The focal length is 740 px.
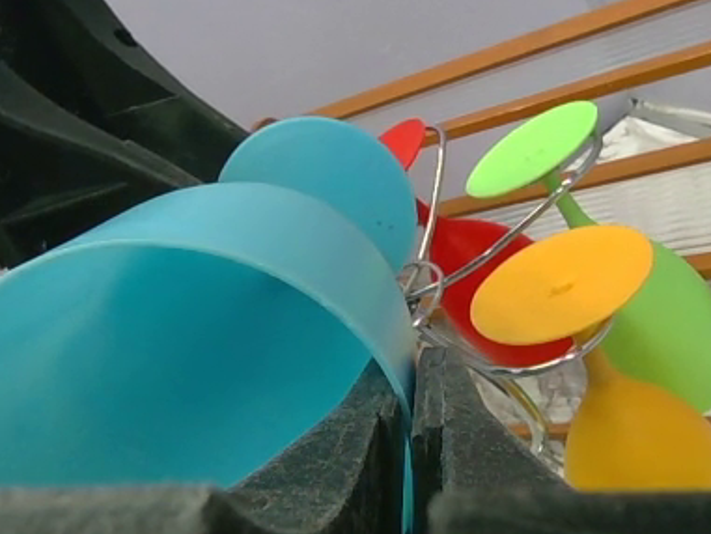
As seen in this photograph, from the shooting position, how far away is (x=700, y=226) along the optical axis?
1.895 ft

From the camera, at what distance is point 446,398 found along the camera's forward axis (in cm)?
10.9

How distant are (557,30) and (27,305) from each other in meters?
0.471

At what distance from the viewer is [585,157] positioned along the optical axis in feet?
1.120

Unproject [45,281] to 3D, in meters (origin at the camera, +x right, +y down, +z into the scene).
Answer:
(-0.057, 0.003, 0.145)

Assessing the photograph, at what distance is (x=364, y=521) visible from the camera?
6.5 cm

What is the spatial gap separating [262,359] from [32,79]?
0.153m

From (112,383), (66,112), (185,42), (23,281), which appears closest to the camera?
(23,281)

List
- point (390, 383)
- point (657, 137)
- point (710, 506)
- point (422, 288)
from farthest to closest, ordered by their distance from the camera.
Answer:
point (657, 137), point (422, 288), point (390, 383), point (710, 506)

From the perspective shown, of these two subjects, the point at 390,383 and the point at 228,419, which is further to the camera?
the point at 228,419

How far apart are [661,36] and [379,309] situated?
41.7 centimetres

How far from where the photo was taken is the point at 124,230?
0.121 meters

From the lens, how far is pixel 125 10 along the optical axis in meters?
0.732

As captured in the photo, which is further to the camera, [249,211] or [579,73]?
[579,73]

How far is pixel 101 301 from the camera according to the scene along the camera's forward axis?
0.164 metres

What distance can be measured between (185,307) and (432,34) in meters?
0.726

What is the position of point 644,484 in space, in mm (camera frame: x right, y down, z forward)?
(120, 91, 292)

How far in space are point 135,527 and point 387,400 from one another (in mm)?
77

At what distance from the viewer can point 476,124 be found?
1.635ft

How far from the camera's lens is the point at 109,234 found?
122 millimetres

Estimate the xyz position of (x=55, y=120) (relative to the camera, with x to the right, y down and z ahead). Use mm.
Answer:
(-96, -47, 249)

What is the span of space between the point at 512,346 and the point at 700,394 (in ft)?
0.528
